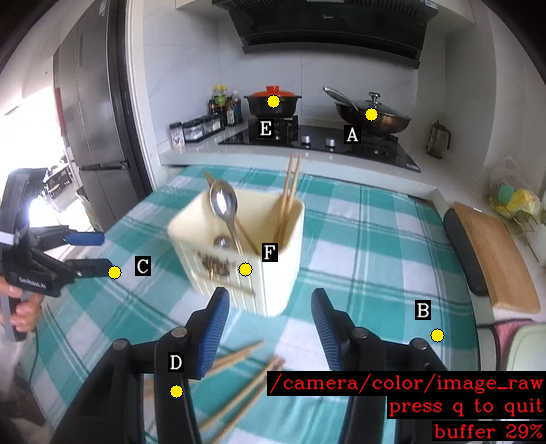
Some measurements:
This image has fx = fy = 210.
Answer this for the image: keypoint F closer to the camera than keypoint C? yep
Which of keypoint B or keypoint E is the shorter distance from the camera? Should be keypoint B.
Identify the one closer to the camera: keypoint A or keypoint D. Closer: keypoint D
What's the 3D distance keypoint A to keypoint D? Around 796mm.
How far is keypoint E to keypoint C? approx 790mm
